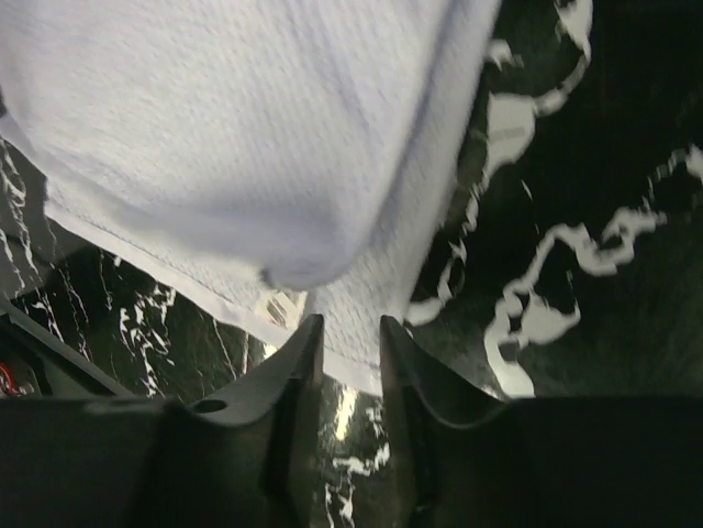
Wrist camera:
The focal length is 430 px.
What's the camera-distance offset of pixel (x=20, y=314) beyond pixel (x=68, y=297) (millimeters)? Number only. 65
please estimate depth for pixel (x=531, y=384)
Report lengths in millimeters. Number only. 149
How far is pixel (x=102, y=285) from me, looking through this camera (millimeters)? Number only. 278
